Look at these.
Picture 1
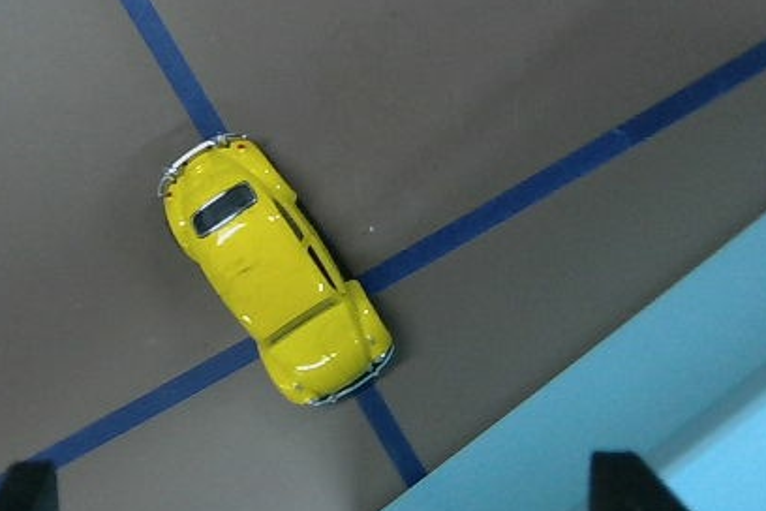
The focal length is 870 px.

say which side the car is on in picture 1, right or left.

left

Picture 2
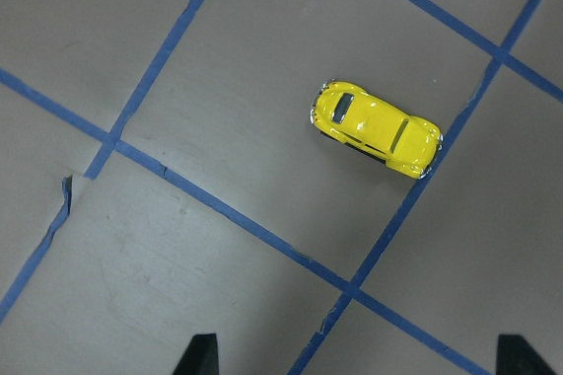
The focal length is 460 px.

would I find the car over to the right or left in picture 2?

right

